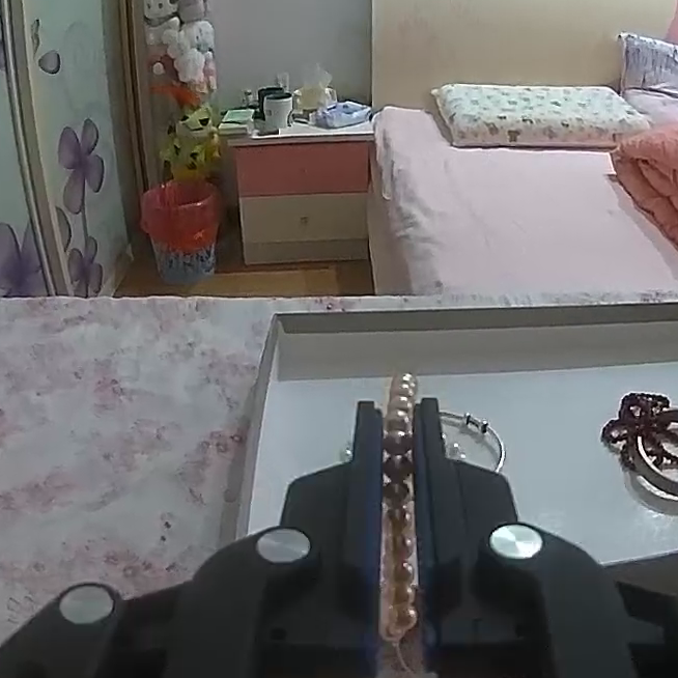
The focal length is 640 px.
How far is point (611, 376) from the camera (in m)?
0.397
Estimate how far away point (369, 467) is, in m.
0.101
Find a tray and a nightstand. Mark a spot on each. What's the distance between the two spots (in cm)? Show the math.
Tray: at (545, 376), depth: about 39.9 cm
Nightstand: at (304, 180), depth: about 204.4 cm
Difference in the image plane: about 52.4 cm
Depth difference = 204.4 - 39.9 = 164.5 cm
Distance = sqrt(difference in the image plane^2 + depth difference^2) = sqrt(52.4^2 + 164.5^2) = 172.6 cm
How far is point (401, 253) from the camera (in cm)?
140.2
